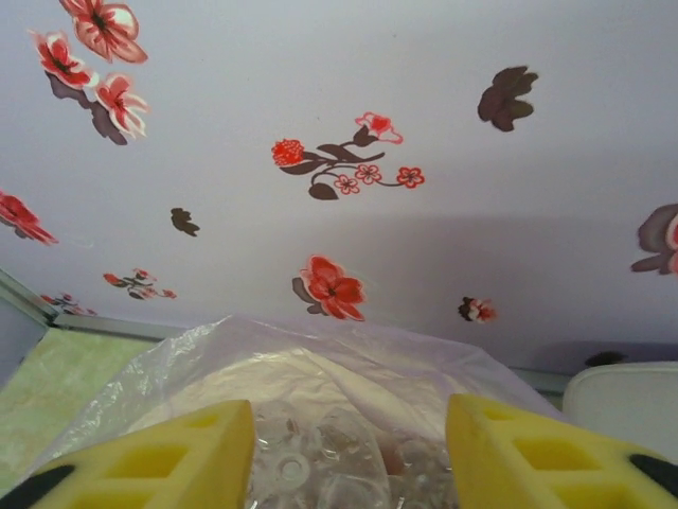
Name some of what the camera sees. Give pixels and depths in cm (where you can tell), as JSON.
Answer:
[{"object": "wall", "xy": [319, 95], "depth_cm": 28.2}, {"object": "bag", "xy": [319, 355]}]

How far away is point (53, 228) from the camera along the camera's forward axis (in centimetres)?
52.4

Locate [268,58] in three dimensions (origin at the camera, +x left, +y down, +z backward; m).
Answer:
(0.048, -0.130, -0.271)

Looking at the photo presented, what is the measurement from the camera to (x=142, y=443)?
7.1 cm

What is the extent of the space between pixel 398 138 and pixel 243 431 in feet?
0.803

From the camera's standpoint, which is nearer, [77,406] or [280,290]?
[280,290]

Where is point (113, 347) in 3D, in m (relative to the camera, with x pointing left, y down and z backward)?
(0.359, 0.145, -0.645)

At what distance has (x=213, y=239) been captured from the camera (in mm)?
446

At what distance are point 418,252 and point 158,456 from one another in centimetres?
32.3

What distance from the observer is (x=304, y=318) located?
1.731ft

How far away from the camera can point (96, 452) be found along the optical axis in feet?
0.224

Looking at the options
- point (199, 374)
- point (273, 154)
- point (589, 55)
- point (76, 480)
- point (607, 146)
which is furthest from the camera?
point (273, 154)

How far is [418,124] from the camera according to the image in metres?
0.279

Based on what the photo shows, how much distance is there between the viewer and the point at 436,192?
1.045 ft

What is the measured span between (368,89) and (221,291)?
0.346m

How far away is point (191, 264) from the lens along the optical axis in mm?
499

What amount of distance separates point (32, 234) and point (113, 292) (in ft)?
0.433

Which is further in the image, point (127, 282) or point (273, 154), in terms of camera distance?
point (127, 282)
